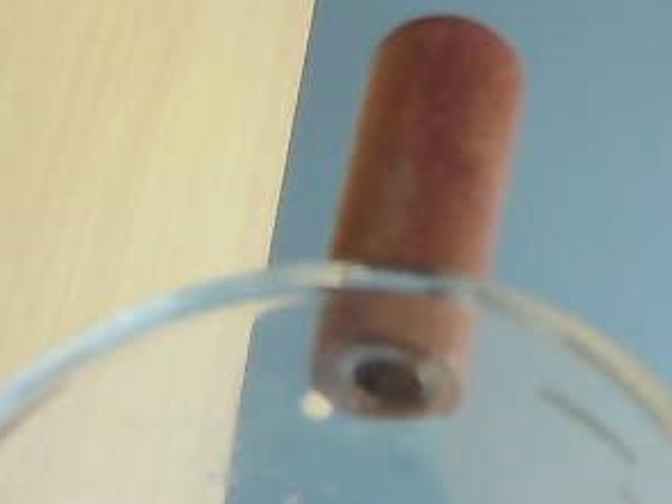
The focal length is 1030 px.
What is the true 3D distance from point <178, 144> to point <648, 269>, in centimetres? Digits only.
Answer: 121.6
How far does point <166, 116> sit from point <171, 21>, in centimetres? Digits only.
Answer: 5.9
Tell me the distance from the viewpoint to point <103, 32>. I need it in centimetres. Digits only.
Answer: 55.1
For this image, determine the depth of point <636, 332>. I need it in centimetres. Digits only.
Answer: 162.9
